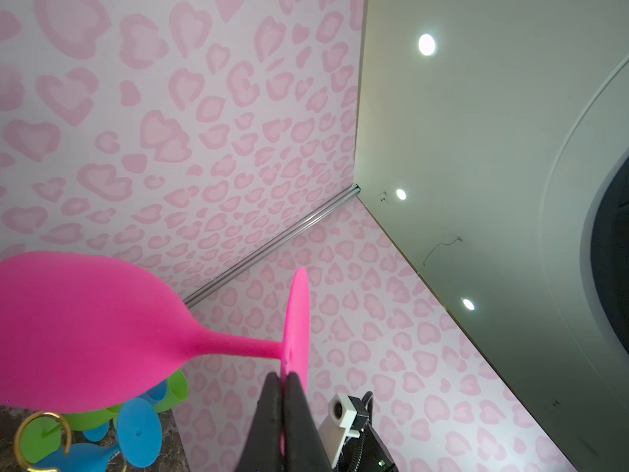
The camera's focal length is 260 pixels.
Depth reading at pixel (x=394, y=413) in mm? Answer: 857
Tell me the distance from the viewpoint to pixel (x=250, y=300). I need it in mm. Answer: 984
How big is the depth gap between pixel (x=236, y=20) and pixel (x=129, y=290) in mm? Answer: 264
